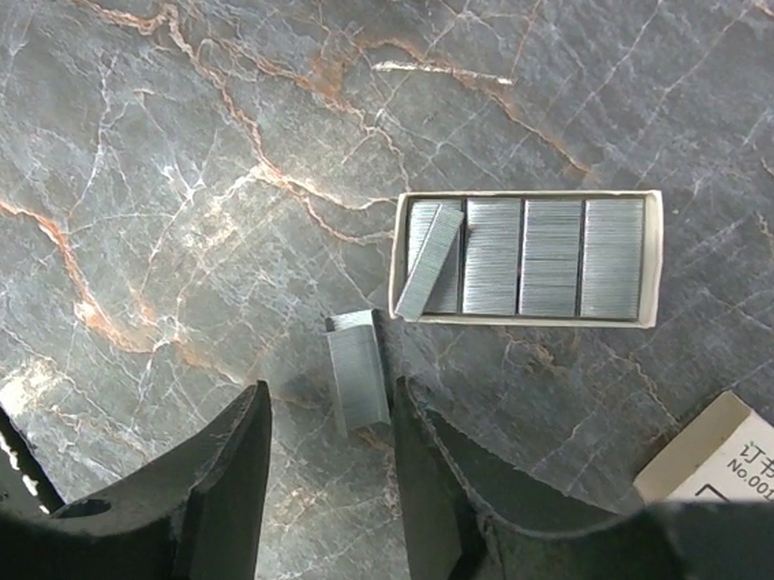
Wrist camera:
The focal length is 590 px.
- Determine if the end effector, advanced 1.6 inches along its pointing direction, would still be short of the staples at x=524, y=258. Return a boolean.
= false
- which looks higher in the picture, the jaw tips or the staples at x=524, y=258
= the staples at x=524, y=258
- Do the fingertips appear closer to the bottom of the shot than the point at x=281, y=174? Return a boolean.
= true
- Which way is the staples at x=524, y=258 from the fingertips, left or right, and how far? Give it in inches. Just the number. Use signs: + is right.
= 2
